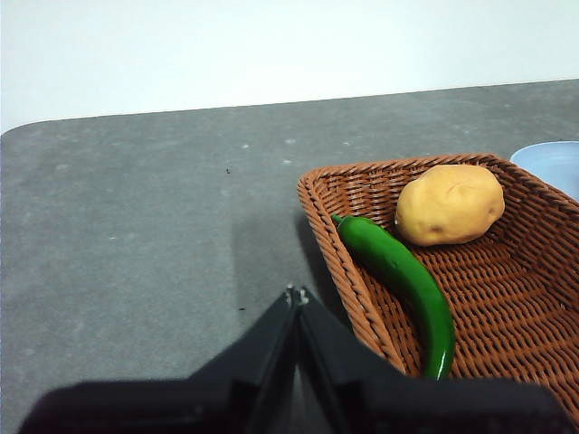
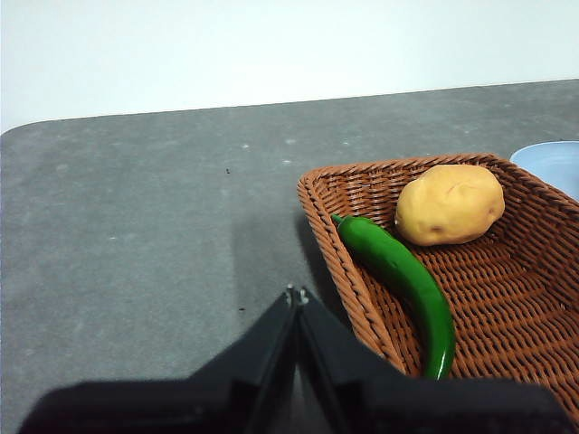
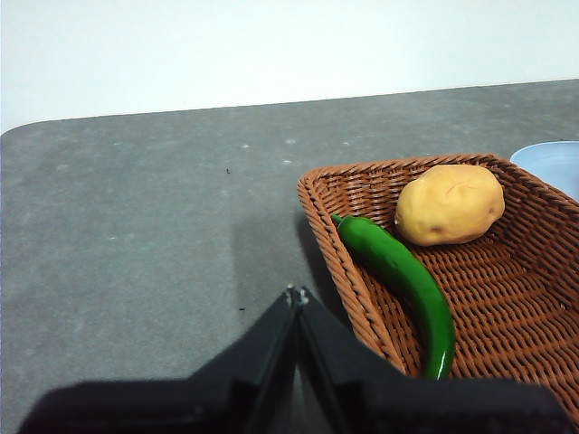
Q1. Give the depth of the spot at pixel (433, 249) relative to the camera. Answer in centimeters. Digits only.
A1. 33.9

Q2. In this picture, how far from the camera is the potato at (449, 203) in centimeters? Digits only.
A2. 30.7

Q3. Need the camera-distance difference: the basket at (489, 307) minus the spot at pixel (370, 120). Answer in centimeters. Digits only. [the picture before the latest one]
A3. -38.0

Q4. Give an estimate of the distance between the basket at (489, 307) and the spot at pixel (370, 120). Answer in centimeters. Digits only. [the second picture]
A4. 43.8

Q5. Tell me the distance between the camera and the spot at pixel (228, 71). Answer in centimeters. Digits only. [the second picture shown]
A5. 70.8

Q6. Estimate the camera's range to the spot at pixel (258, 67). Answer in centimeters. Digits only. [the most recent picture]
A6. 71.5

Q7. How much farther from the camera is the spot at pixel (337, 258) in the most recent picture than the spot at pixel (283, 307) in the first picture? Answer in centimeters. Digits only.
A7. 13.7

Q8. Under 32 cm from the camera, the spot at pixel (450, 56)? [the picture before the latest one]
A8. Nope.

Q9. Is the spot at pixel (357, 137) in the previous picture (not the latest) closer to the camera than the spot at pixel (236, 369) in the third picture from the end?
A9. Nope.

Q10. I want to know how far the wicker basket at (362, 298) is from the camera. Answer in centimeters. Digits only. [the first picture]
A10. 21.6

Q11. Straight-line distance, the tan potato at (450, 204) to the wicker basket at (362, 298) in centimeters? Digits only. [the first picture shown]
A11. 13.2

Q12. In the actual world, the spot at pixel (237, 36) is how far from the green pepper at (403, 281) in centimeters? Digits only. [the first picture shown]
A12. 55.9

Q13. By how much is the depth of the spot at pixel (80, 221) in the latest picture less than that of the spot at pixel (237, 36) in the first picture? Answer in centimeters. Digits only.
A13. 27.0

